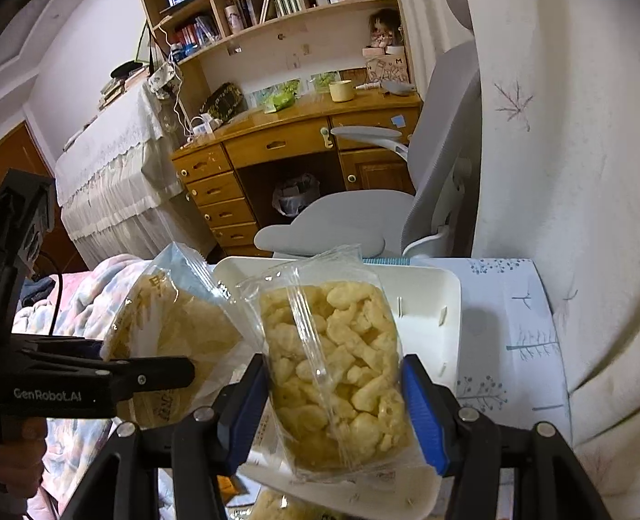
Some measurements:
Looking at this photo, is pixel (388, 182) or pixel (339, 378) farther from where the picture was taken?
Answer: Pixel (388, 182) is the farther one.
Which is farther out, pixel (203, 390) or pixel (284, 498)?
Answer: Pixel (284, 498) is the farther one.
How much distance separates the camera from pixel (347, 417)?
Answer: Its depth is about 9.2 cm.
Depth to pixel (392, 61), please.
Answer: 103.8 cm from the camera.
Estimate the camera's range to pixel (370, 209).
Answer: Estimated at 84.6 cm.
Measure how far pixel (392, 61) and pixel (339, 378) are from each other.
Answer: My estimate is 139.3 cm.
